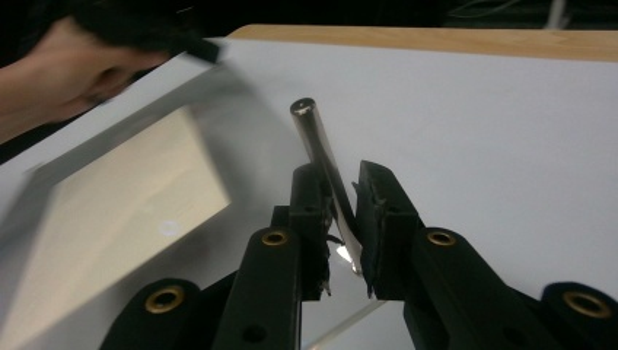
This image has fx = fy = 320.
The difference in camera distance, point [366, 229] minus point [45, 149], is -0.38m.
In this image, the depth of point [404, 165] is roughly 0.24m.
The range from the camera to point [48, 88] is 0.26m.
